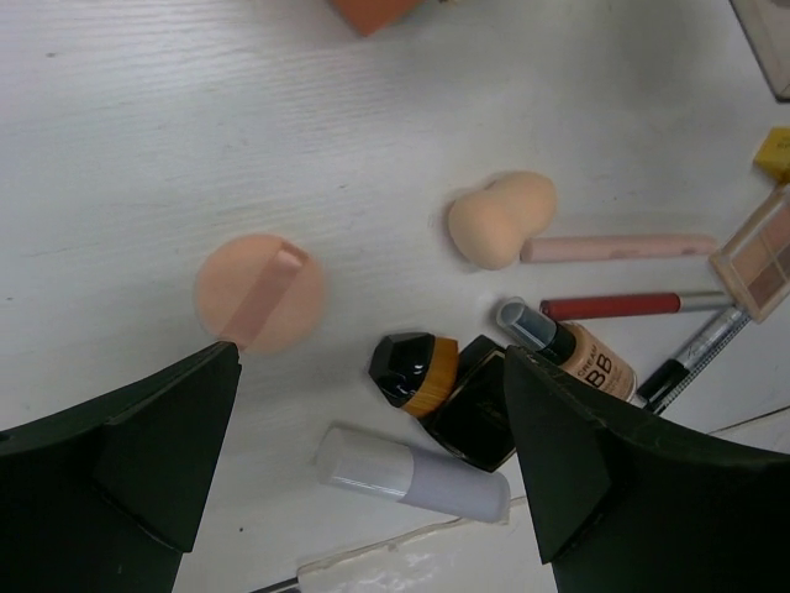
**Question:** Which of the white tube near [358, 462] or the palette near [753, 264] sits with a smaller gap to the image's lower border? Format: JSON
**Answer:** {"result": "the white tube"}

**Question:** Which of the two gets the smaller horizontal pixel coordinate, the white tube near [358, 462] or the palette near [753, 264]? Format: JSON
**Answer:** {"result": "the white tube"}

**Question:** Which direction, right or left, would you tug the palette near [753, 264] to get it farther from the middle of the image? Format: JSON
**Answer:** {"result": "right"}

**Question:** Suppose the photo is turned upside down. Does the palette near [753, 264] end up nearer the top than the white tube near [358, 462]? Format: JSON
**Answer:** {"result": "no"}

